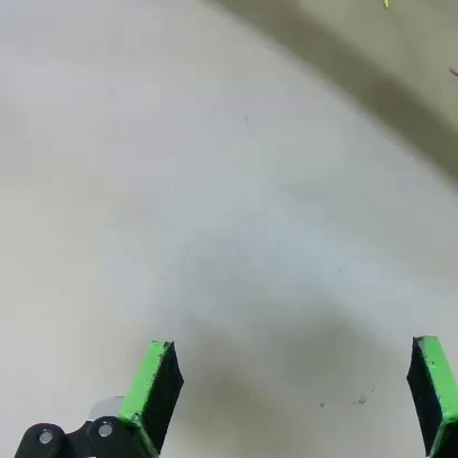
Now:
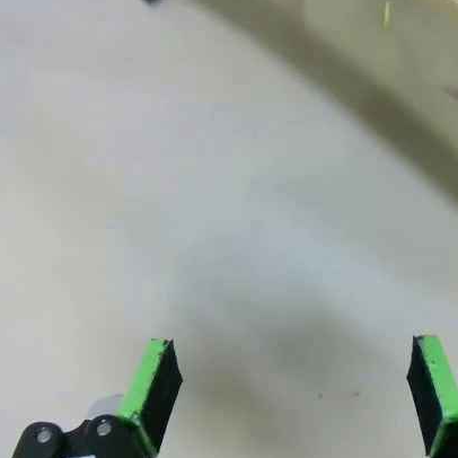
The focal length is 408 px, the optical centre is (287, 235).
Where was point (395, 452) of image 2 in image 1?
out of view
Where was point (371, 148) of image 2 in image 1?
[374, 136]
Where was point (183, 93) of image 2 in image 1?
[172, 82]
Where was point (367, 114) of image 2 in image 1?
[368, 100]
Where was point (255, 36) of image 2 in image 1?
[248, 21]
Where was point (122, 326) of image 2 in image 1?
[111, 330]
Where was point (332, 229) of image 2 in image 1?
[333, 224]
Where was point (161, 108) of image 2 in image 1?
[150, 99]
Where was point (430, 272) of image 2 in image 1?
[439, 268]
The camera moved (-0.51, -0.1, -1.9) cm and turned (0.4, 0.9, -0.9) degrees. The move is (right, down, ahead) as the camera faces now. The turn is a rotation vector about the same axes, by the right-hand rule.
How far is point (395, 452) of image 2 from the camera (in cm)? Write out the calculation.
In image 1: out of view, so can't triangulate
Estimated depth ≈ 26.6 cm
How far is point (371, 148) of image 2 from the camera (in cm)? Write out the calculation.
In image 1: (374, 136)
Lens distortion: small
Without the rotation = (374, 136) rotated by (-0.4, -0.9, 0.9) degrees = (369, 141)
Parallax in y = 141 - 148 = -7 px, too small to triangulate
Estimated depth ≈ 28.3 cm
